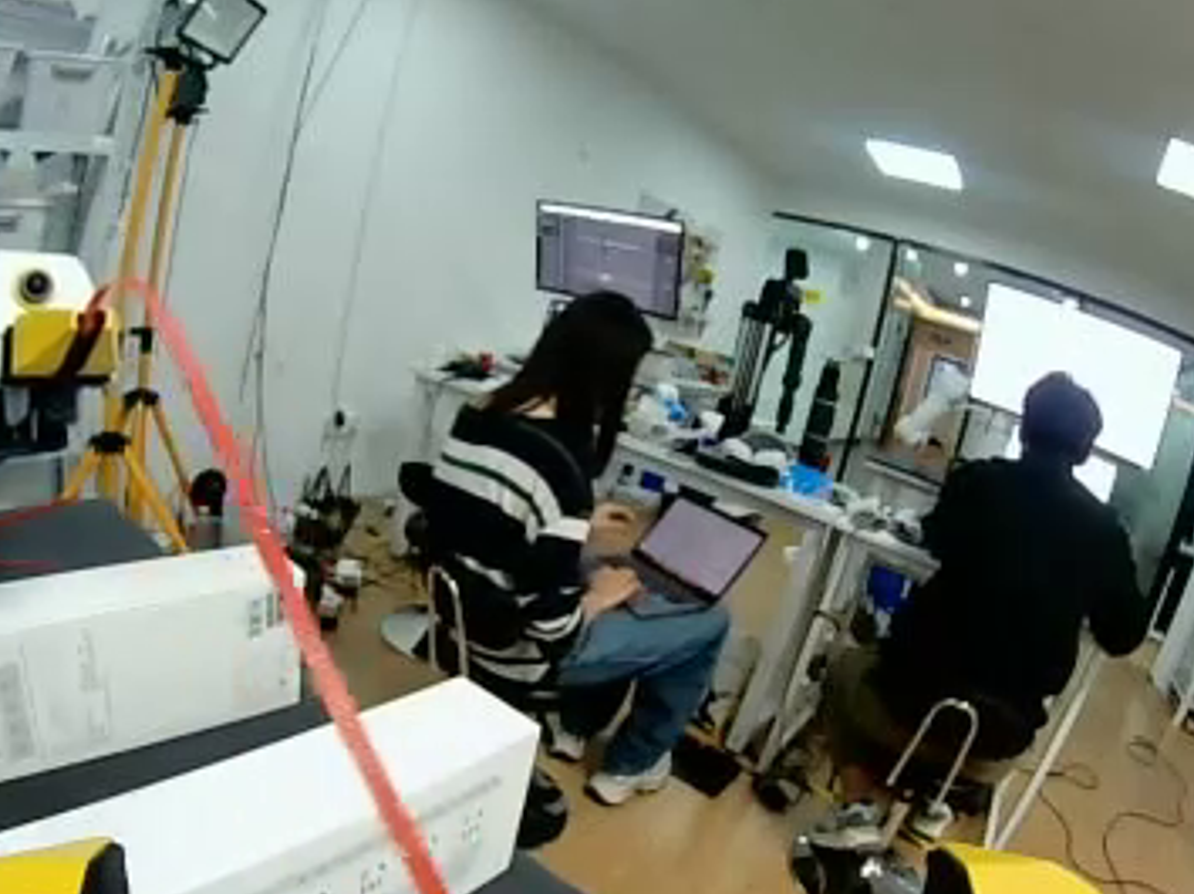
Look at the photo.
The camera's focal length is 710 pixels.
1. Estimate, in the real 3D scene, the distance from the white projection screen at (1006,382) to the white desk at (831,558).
Best guess: 0.752 m.
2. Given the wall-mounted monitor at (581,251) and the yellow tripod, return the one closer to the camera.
The yellow tripod is closer.
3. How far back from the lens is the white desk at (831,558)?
It's 1.672 m away.
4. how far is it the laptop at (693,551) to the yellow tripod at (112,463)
My estimate is 1.627 m.
